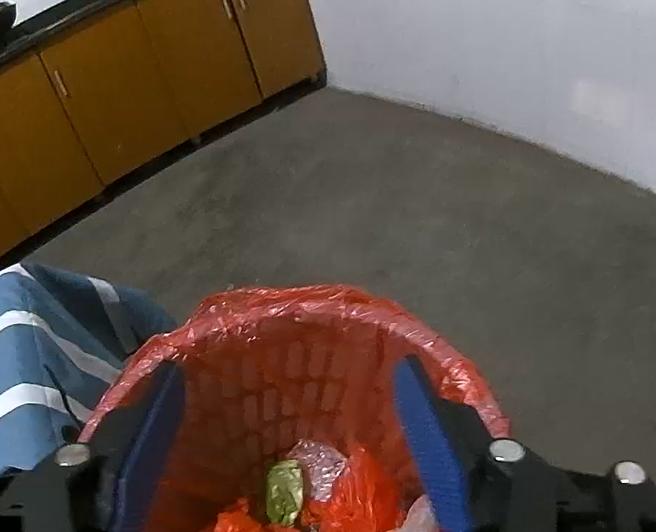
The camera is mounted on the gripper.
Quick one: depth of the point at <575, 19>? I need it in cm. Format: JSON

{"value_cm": 92.4}

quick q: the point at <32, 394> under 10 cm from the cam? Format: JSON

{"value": false}

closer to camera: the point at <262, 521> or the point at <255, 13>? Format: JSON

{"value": "point at <262, 521>"}

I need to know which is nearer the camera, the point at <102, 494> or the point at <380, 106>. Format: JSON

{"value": "point at <102, 494>"}

